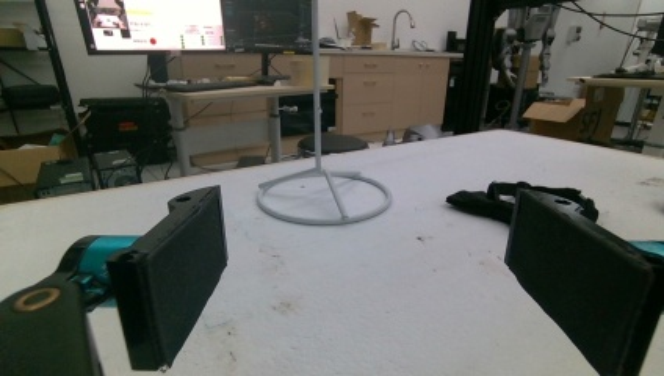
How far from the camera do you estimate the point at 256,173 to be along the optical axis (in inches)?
16.57

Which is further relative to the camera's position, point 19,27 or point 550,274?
point 19,27

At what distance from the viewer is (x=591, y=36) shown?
435.6cm

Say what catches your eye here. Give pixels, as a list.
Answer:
- black tie (484, 204)

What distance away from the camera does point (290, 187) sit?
373 mm

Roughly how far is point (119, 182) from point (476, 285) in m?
1.58

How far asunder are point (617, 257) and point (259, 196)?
0.30 metres

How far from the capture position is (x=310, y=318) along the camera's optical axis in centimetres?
18.6

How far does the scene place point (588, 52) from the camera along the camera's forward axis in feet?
14.51

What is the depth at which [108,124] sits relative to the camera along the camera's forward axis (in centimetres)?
230.9

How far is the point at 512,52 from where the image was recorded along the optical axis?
336.7cm

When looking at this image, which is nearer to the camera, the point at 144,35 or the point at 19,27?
the point at 144,35

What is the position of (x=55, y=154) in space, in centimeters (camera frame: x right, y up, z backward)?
(-155.3, 18.0, -189.7)

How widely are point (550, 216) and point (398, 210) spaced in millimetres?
241

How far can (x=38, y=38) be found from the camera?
6.771ft

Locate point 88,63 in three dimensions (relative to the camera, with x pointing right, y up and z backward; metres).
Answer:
(-1.746, 0.885, -2.421)

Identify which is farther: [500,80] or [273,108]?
[500,80]

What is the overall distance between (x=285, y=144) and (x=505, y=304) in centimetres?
265.1
